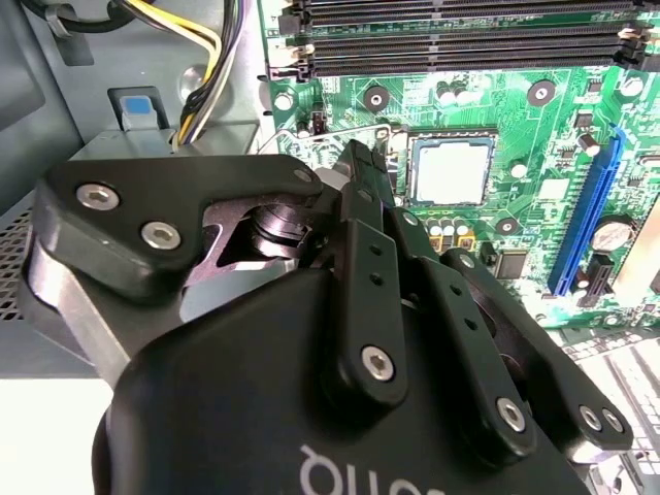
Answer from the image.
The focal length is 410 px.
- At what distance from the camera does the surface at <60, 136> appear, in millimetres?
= 208
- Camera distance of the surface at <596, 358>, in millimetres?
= 264
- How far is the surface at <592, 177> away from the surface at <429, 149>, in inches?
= 3.4
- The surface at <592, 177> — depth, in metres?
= 0.205
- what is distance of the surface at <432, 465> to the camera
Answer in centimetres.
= 6.7
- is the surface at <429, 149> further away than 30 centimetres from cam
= no
